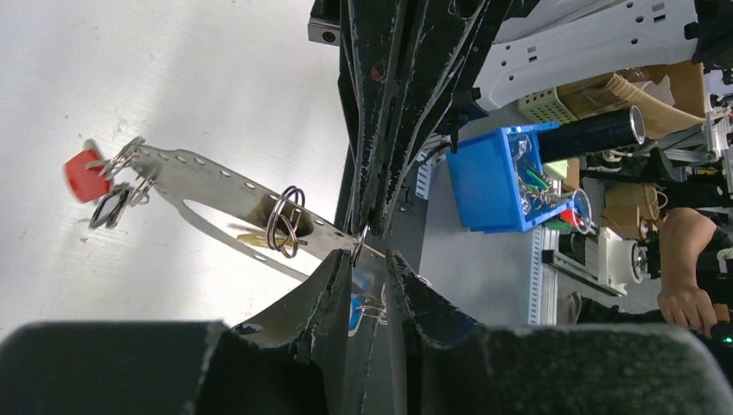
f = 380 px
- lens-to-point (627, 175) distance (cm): 338.5
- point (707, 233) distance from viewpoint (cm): 89.5
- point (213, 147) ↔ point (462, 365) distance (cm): 38.8
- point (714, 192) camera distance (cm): 317.4
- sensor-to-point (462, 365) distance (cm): 3.7
